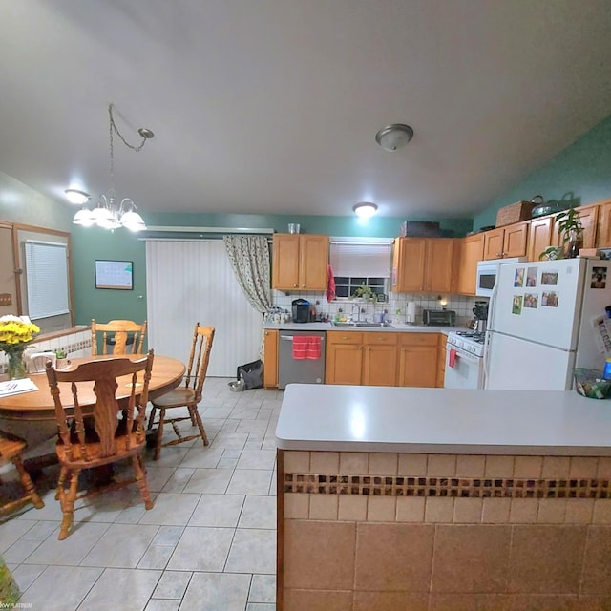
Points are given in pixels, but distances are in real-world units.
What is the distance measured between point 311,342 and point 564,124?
3.05 metres

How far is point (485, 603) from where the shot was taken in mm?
1056

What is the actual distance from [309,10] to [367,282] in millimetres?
3069

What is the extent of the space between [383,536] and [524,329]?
1.71m

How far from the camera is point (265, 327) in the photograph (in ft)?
12.3

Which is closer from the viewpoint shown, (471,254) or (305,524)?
(305,524)

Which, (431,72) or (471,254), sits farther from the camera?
(471,254)

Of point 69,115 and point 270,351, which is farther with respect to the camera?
point 270,351

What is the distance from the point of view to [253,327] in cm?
428

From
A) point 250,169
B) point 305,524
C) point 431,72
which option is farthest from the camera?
point 250,169

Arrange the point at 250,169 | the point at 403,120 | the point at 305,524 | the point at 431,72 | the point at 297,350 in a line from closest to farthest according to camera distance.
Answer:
1. the point at 305,524
2. the point at 431,72
3. the point at 403,120
4. the point at 250,169
5. the point at 297,350

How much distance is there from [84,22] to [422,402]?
9.04ft

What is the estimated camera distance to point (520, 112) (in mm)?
2219

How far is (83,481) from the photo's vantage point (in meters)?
2.09

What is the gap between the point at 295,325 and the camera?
3811 mm

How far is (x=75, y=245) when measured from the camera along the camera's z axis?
13.3 feet

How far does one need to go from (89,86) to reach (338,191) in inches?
92.3

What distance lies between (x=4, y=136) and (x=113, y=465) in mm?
2994

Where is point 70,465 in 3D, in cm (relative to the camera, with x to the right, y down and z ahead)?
(-133, 90, 166)

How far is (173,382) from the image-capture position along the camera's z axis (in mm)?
2141

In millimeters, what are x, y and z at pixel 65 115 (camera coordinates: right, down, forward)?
(-1941, -1532, 2383)

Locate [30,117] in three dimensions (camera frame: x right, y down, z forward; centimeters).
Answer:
(-225, -153, 241)

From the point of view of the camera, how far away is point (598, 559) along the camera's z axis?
1037 mm
